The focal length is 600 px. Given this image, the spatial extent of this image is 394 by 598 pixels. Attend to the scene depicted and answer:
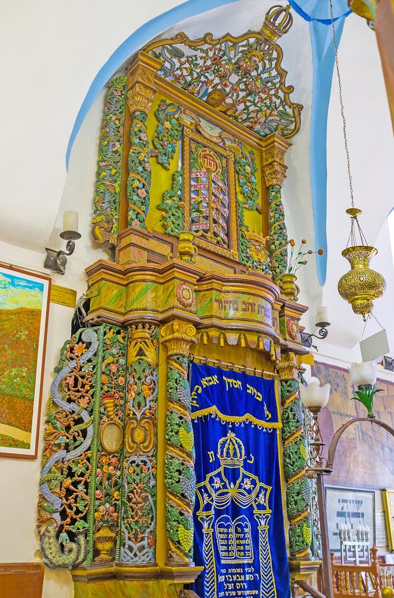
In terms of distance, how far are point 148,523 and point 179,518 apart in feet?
0.76

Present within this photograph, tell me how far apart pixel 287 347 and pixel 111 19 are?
343 cm

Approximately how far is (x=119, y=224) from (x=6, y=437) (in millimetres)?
2212

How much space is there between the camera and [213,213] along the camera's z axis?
631 centimetres

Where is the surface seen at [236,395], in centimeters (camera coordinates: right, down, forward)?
(35, 87, 539)

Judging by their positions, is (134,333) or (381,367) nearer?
(134,333)

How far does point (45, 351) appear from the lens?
4.72m

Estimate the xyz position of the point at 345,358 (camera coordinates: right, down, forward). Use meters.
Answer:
(1.93, 0.77, 7.73)

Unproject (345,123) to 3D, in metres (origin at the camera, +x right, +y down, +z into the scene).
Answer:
(1.78, -2.11, 7.14)

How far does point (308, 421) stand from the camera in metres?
6.17

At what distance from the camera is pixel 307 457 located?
5750 mm

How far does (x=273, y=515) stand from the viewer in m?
5.31

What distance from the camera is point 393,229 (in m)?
10.1

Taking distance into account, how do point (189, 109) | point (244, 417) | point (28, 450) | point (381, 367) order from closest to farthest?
point (28, 450) < point (244, 417) < point (189, 109) < point (381, 367)

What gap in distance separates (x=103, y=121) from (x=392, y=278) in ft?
17.3

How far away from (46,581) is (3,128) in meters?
3.41

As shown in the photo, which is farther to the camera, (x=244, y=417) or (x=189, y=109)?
(x=189, y=109)

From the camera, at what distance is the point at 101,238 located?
542cm

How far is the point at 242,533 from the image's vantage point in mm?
4977

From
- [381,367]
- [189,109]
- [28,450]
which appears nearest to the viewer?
[28,450]

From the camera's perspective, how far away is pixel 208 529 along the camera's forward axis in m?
4.79

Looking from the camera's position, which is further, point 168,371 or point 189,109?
point 189,109

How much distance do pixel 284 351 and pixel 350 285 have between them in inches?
60.3
